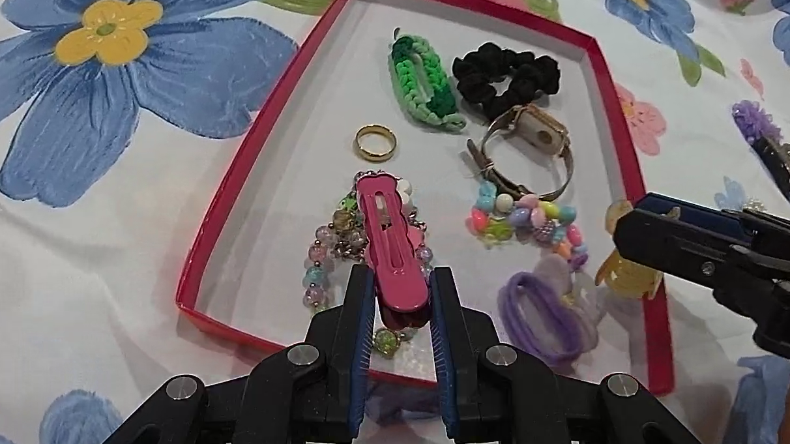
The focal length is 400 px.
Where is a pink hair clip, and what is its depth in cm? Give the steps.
Location: (393, 244)
Endpoints: (366, 254), (418, 246)
Apparent span = sqrt((418 - 366)^2 + (254 - 246)^2) = 53 px
Real span: about 1.7 cm
Depth = focal length * real span / apparent span = 400 * 1.7 / 53 = 12.8 cm
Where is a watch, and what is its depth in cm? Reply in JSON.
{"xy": [529, 133], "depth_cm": 24.1}
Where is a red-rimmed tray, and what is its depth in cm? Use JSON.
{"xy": [264, 146], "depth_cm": 19.3}
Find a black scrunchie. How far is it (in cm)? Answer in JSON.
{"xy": [507, 74], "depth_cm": 26.5}
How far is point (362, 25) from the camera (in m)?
0.285
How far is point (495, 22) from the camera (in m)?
0.315
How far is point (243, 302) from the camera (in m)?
0.153
